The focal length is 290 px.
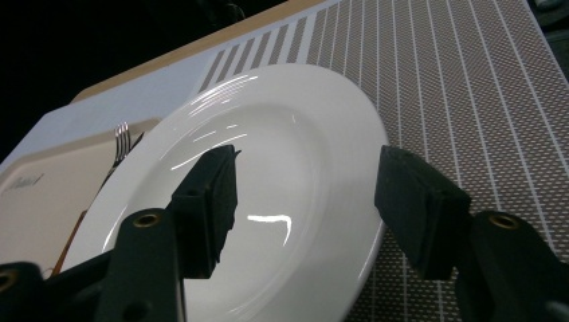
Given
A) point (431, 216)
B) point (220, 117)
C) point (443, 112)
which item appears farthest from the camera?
point (220, 117)

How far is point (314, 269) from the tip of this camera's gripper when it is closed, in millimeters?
36

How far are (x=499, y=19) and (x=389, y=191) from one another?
0.568 feet

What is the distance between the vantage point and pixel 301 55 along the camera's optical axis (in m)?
0.269

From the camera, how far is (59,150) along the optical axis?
0.410 meters

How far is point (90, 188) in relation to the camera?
30.6cm

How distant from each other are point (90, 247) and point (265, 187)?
0.397 ft

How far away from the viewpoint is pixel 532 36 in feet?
0.546

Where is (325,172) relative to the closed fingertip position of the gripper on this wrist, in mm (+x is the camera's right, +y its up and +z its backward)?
(12, 1, -35)

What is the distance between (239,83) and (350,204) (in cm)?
13.6

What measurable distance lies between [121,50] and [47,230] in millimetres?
1197

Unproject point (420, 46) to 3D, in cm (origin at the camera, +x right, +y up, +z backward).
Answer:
(9.6, 8.0, -20.3)

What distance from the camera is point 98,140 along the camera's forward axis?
0.363m

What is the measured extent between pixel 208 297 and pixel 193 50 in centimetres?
41.5

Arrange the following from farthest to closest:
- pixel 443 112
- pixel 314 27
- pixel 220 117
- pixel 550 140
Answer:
1. pixel 314 27
2. pixel 220 117
3. pixel 443 112
4. pixel 550 140

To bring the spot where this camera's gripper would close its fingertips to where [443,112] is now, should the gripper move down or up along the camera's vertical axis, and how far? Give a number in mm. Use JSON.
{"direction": "up", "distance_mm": 34}

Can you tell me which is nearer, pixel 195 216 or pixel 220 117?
pixel 195 216

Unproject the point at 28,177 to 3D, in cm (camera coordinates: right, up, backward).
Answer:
(-37.1, -2.5, -42.1)

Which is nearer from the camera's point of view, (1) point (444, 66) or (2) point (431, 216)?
(2) point (431, 216)

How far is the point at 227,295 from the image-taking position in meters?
0.150

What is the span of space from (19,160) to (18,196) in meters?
0.105

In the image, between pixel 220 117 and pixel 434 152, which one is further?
pixel 220 117

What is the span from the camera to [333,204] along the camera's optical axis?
0.421 ft

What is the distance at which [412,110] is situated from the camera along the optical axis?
0.574ft

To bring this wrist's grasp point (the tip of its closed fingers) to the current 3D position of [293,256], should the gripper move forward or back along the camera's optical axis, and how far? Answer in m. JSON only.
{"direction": "forward", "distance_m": 0.028}

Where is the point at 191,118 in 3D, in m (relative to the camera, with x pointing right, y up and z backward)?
(-0.073, 0.033, -0.230)

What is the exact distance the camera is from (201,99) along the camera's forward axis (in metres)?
0.230
